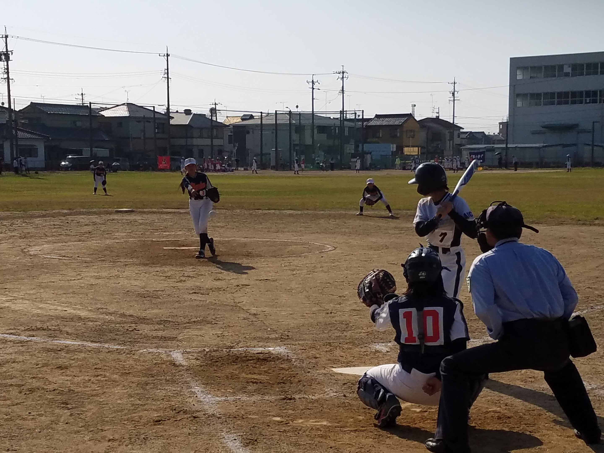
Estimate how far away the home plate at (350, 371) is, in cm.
679.3
